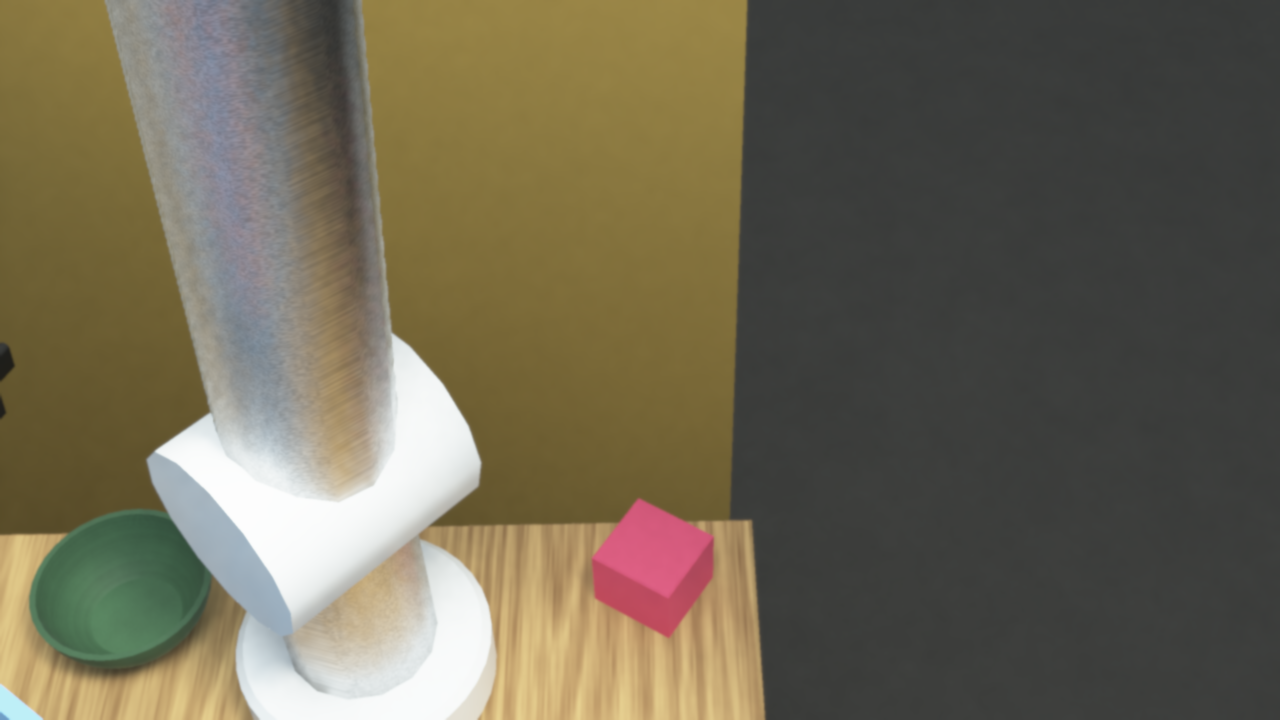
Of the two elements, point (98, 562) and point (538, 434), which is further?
point (538, 434)

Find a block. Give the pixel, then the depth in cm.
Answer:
[653,567], 76.3 cm

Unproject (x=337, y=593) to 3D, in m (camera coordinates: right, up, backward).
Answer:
(-0.119, -0.092, -0.632)

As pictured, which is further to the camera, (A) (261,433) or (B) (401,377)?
(B) (401,377)

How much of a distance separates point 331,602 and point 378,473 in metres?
0.06

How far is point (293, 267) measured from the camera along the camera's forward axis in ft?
1.63

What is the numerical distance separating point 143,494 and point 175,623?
540 mm

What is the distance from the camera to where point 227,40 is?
0.42 m

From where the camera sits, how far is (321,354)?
0.54m

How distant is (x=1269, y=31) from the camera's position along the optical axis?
2.46 metres

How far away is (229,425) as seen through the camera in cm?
57.8

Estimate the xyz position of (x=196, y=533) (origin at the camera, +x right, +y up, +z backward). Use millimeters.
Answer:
(-178, -70, -647)

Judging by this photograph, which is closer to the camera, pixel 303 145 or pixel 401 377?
pixel 303 145

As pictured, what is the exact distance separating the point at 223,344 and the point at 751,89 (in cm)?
193.1

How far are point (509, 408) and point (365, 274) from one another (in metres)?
0.70

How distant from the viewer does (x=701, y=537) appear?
77.3 centimetres

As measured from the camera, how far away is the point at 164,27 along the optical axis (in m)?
0.42

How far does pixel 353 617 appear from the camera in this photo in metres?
0.67
